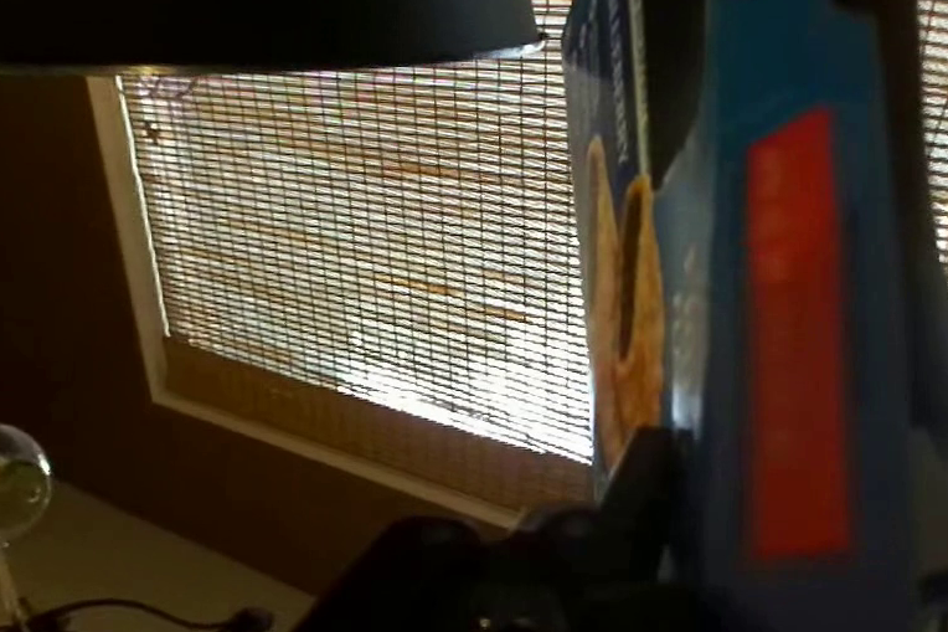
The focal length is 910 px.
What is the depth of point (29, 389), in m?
2.486
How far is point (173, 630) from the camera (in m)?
2.036
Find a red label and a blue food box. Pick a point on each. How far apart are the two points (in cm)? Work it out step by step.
Red label: pixel (798, 464), depth ≈ 10.3 cm
Blue food box: pixel (798, 551), depth ≈ 10.2 cm
Difference in the image plane ≈ 1.0 cm
Depth difference = 10.3 - 10.2 = 0.1 cm
Straight-line distance = √(difference in the image plane² + depth difference²) = √(1.0² + 0.1²) = 1.0 cm
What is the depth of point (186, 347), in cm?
211.4
